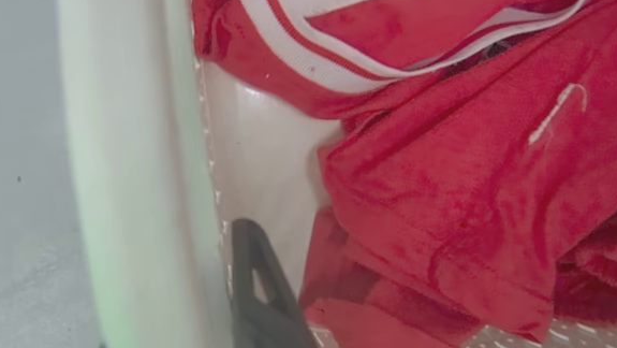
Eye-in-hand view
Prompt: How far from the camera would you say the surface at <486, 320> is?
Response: about 20.9 cm

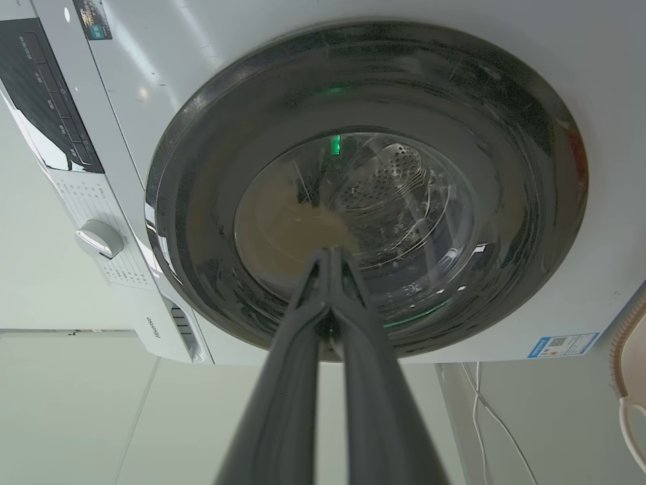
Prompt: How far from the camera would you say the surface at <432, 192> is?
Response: about 39.2 cm

